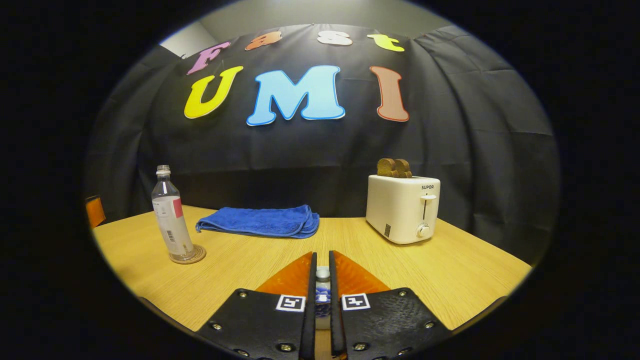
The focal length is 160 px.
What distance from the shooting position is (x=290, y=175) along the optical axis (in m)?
0.512

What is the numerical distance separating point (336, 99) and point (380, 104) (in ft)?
0.555

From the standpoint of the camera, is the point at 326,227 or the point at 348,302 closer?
the point at 348,302

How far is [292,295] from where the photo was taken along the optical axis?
0.073 meters

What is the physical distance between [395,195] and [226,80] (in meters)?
0.802

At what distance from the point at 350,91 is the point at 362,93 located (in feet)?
0.158

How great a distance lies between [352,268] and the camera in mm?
107

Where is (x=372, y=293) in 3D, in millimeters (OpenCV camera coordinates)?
(28, 69, 65)

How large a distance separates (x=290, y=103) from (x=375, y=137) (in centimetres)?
32.8

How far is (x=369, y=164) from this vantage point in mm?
515

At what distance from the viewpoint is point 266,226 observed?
1.275 ft

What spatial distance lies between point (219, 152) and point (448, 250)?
0.766 m

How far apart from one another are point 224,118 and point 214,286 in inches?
23.99

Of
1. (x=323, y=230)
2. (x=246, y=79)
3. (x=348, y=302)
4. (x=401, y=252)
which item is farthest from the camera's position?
(x=246, y=79)

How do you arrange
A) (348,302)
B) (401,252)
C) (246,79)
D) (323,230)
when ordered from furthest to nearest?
(246,79)
(323,230)
(401,252)
(348,302)

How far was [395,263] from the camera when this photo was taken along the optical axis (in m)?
0.237

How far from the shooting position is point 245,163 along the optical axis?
19.97 inches

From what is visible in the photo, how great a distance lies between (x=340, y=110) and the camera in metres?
0.497

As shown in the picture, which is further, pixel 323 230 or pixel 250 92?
pixel 250 92

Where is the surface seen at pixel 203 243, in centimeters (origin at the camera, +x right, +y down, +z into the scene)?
(-28.5, 16.2, 28.2)

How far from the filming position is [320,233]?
1.306ft

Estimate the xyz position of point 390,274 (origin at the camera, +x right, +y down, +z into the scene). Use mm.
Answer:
(113, 169, 207)

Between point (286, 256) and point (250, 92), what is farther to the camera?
point (250, 92)
